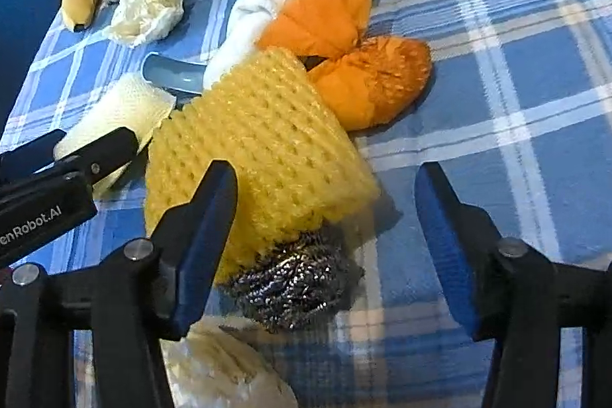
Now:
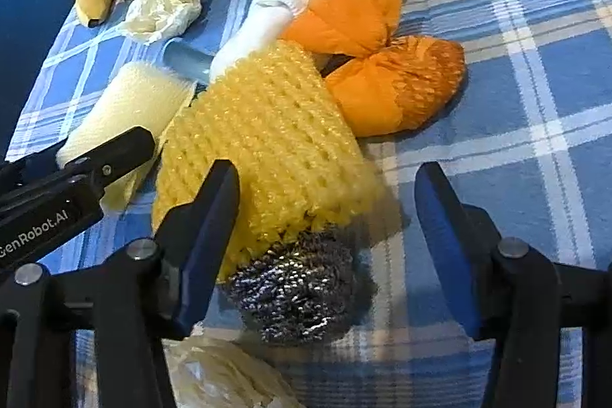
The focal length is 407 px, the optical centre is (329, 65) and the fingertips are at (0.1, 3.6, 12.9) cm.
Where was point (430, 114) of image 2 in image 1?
[400, 109]
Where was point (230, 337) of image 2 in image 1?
[217, 322]
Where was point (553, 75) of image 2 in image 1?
[516, 71]
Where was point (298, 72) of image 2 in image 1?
[291, 77]
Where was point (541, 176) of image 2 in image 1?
[504, 164]
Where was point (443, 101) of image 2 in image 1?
[412, 96]
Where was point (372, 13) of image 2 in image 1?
[343, 16]
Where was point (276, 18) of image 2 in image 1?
[257, 22]
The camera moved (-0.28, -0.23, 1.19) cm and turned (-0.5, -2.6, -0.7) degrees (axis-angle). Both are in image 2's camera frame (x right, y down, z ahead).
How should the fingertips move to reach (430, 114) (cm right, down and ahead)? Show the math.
Match in image 1: (400, 109)
Lens distortion: too large to triangulate
Estimated depth ≈ 15.5 cm
Right of the camera ≈ 4.0 cm
Down from the camera ≈ 1.9 cm
Offset = (right, down, depth) − fingertips = (4.0, 1.9, 15.5) − (0.1, 3.6, 12.9) = (3.9, -1.7, 2.6) cm
Between the fingers? no
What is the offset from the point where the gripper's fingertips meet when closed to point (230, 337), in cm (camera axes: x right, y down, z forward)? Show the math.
Match in image 1: (217, 322)
Lens distortion: too large to triangulate
Estimated depth ≈ 13.5 cm
Right of the camera ≈ -4.0 cm
Down from the camera ≈ 11.0 cm
Offset = (right, down, depth) − fingertips = (-4.0, 11.0, 13.5) − (0.1, 3.6, 12.9) = (-4.1, 7.4, 0.6) cm
Between the fingers? no
